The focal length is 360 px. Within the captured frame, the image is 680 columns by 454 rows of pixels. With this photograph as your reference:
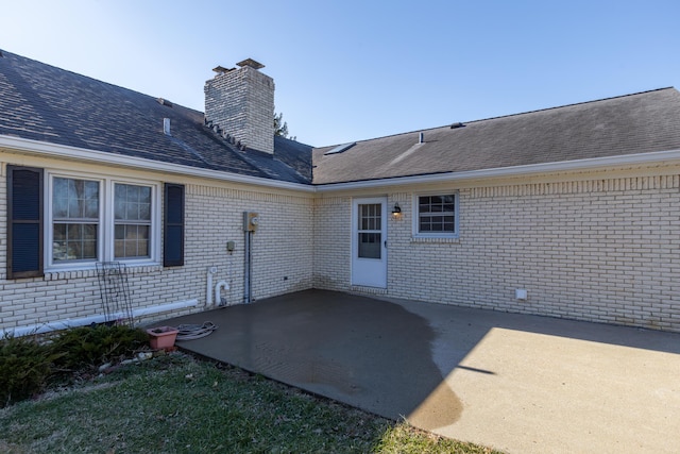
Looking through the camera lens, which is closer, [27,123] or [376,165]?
[27,123]

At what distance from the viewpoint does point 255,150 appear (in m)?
9.43

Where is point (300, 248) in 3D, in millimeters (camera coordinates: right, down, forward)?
(-1028, 548, 9180)

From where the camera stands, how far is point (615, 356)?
4.35m

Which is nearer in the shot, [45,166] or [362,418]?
[362,418]

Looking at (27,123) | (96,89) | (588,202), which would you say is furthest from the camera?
(96,89)

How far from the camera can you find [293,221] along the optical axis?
898 centimetres

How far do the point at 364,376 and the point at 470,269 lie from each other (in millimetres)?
4254

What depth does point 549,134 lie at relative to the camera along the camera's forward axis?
7.50 m

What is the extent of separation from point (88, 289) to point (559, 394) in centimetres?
608

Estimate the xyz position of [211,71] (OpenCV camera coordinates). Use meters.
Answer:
(-3.54, -4.29, 9.85)

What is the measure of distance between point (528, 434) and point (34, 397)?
4392 mm

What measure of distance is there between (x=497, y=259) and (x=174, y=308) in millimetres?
6080

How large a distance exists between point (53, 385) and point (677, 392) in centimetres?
611

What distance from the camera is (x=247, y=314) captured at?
662cm

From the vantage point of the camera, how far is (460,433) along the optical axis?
104 inches

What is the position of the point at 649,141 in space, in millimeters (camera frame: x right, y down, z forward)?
(4903, -1346, 5633)

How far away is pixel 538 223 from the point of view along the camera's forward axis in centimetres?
653

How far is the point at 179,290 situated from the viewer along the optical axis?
21.1ft

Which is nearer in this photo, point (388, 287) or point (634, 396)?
point (634, 396)

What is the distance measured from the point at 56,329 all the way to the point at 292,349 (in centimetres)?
324

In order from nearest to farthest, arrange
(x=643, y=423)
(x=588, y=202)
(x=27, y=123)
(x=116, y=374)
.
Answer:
(x=643, y=423), (x=116, y=374), (x=27, y=123), (x=588, y=202)

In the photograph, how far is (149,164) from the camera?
564 cm
